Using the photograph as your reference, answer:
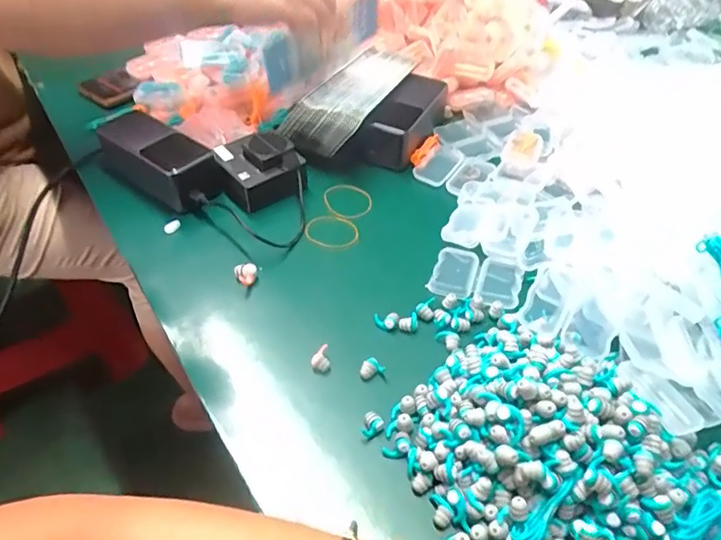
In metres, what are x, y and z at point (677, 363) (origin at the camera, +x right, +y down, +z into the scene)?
(0.221, 0.065, 0.376)

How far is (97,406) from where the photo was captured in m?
1.133

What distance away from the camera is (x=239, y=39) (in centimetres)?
65.4

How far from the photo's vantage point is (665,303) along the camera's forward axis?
0.405 m

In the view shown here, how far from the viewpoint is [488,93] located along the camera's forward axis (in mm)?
656

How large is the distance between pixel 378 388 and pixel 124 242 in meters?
0.292

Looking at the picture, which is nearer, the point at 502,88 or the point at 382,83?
the point at 382,83

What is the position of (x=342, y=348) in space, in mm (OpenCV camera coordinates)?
(-14, 61, 422)

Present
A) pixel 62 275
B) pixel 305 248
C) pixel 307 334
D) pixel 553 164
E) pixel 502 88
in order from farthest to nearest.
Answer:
1. pixel 62 275
2. pixel 502 88
3. pixel 553 164
4. pixel 305 248
5. pixel 307 334

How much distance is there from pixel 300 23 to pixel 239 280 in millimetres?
261

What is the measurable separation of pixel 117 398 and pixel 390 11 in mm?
924

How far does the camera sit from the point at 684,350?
38.4 centimetres

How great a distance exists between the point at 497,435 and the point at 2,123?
0.810m

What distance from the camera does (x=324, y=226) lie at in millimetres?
514

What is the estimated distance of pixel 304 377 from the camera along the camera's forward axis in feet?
1.317

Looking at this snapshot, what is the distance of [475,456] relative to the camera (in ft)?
1.064

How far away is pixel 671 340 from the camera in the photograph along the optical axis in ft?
1.263

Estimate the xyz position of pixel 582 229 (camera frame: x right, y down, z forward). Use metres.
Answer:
(0.192, -0.035, 0.465)

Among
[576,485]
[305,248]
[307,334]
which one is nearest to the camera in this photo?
[576,485]

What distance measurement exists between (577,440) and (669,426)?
60mm

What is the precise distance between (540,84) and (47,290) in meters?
1.351

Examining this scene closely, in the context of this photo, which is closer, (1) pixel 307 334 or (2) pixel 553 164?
(1) pixel 307 334

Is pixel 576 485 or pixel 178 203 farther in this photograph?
pixel 178 203
